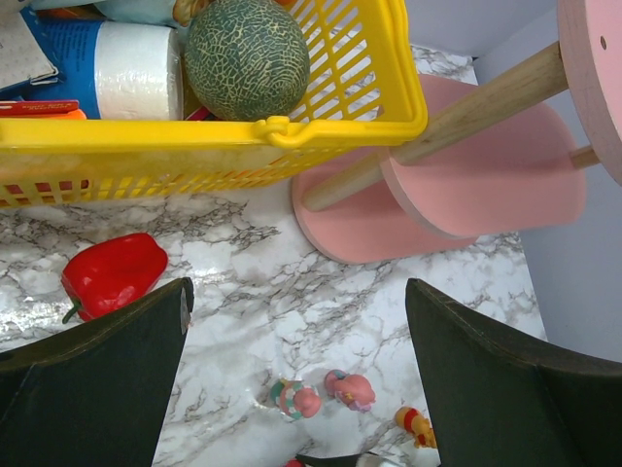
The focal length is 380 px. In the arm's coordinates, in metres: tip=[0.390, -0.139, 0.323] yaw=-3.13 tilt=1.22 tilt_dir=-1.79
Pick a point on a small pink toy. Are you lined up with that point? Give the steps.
Small pink toy: pixel (353, 389)
Where the gripper would land if lowered straight down: (157, 324)
Gap right in the image ≈ 0.215 m
Gap up in the image ≈ -0.070 m
Image right, in the arm's axes = (cos(yaw), sin(yaw)) = (cos(-3.13), sin(-3.13)) = (-1.000, -0.012)
Image up, in the arm's axes = (-sin(yaw), cos(yaw)) = (0.012, -1.000)
Move = gap right × image right + gap up × image up = 0.215 × (-1.000, -0.012) + (-0.070) × (0.012, -1.000) = (-0.216, 0.067) m
Target = tip + move = (0.390, -0.139) + (-0.216, 0.067) = (0.174, -0.072) m
Length of the move = √((-0.216)² + 0.067²) = 0.226 m
Lined up (within 0.02 m)? 0.226 ≥ 0.02, so no
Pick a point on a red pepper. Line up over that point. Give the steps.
Red pepper: pixel (120, 269)
Where the gripper would land if lowered straight down: (157, 324)
Gap right in the image ≈ -0.047 m
Gap up in the image ≈ 0.044 m
Image right, in the arm's axes = (cos(yaw), sin(yaw)) = (cos(-3.13), sin(-3.13)) = (-1.000, -0.012)
Image up, in the arm's axes = (-sin(yaw), cos(yaw)) = (0.012, -1.000)
Move = gap right × image right + gap up × image up = -0.047 × (-1.000, -0.012) + 0.044 × (0.012, -1.000) = (0.048, -0.043) m
Target = tip + move = (0.390, -0.139) + (0.048, -0.043) = (0.438, -0.182) m
Length of the move = √(0.048² + (-0.043)²) = 0.064 m
Lined up already (within 0.02 m)? 0.064 ≥ 0.02, so no
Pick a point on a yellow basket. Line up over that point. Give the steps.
Yellow basket: pixel (126, 169)
Where the gripper would land if lowered straight down: (157, 324)
Gap right in the image ≈ -0.057 m
Gap up in the image ≈ 0.106 m
Image right, in the arm's axes = (cos(yaw), sin(yaw)) = (cos(-3.13), sin(-3.13)) = (-1.000, -0.012)
Image up, in the arm's axes = (-sin(yaw), cos(yaw)) = (0.012, -1.000)
Move = gap right × image right + gap up × image up = -0.057 × (-1.000, -0.012) + 0.106 × (0.012, -1.000) = (0.058, -0.105) m
Target = tip + move = (0.390, -0.139) + (0.058, -0.105) = (0.448, -0.244) m
Length of the move = √(0.058² + (-0.105)²) = 0.120 m
Lined up already (within 0.02 m)? 0.120 ≥ 0.02, so no
